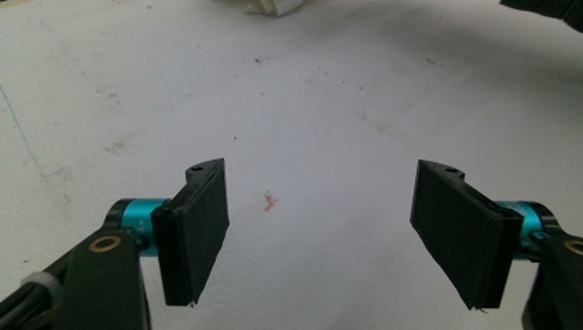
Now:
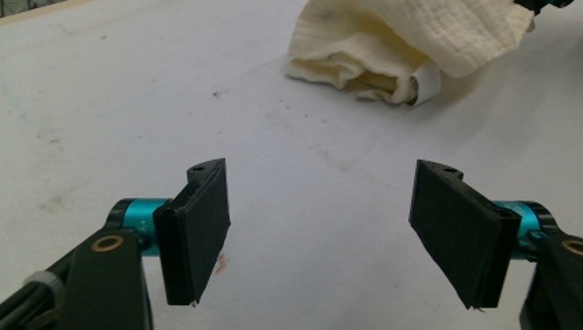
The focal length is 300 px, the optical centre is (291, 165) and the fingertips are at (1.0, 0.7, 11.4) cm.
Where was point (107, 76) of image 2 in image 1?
[155, 42]
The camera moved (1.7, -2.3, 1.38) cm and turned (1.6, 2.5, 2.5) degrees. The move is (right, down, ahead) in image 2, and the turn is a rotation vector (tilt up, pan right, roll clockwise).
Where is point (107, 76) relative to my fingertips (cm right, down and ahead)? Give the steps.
Same point in image 1: (155, 42)
Lens distortion: small
Corrected for the turn = (155, 42) rotated by (-1.6, -2.5, -2.5) degrees = (135, 56)
Shift in x = 135 - 107 = 28 px
Pixels from centre = 135 - 291 = -156 px
Depth = (focal length * move right - pixels from centre * move ahead) / shift = (300 * 1.7 - (-156) * 1.38) / 28 = (510 - (-215.28)) / 28 = 725.28 / 28 = 25.9 cm
Right of the camera ≈ -16.1 cm
Down from the camera ≈ -7.8 cm
Offset = (right, down, depth) - fingertips = (-16.1, -7.8, 25.9) - (1.0, 0.7, 11.4) = (-17.1, -8.5, 14.5) cm
Between the fingers? no
